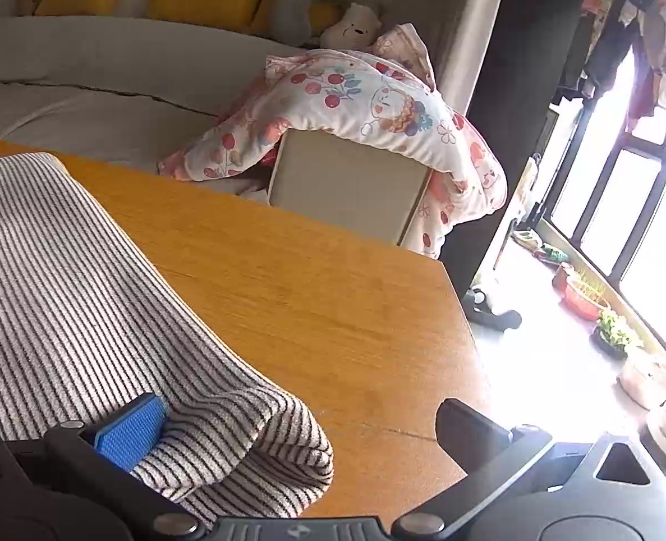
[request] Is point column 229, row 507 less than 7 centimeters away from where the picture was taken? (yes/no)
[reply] no
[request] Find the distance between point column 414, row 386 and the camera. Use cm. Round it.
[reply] 25 centimeters
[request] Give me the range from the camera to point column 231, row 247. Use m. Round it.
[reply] 0.33 meters
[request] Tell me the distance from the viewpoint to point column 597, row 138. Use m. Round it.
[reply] 2.94 meters
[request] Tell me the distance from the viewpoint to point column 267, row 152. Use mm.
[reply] 618 millimeters
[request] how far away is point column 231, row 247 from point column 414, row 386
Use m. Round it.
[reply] 0.18 meters
